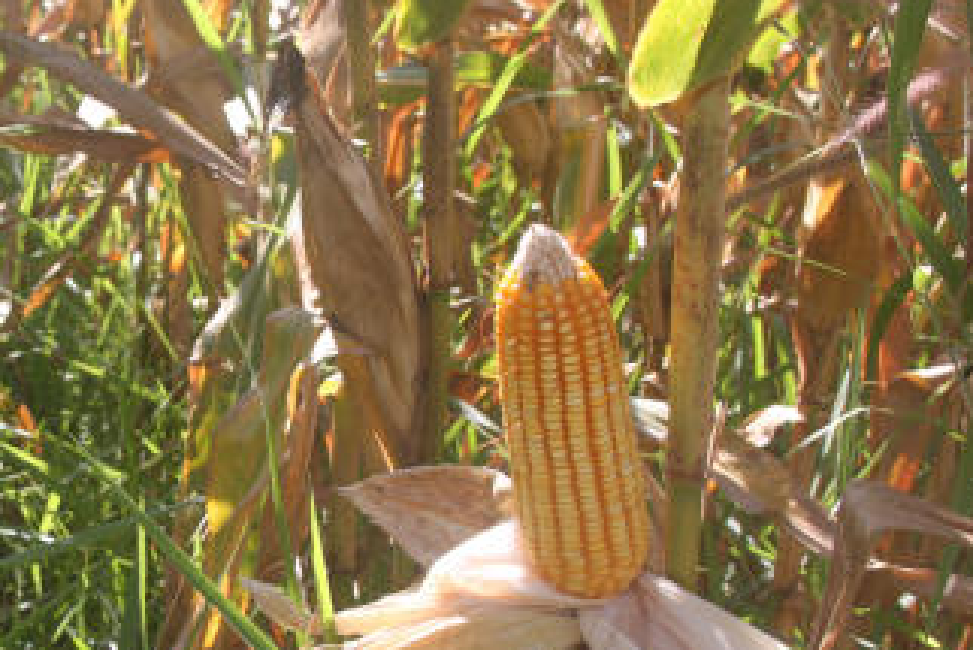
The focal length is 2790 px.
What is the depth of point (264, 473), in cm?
149.1
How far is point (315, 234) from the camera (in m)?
1.504
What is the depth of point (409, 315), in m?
1.511
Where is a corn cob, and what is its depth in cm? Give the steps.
Location: (569, 421)
Opposite edges: (536, 225), (596, 594)
Span in pixels = √((596 - 536)² + (594 - 225)²) = 374 px
Real span ≈ 16.9 cm
Depth = focal length · real span / span in pixels = 2790 · 16.9 / 374 = 126.1 cm
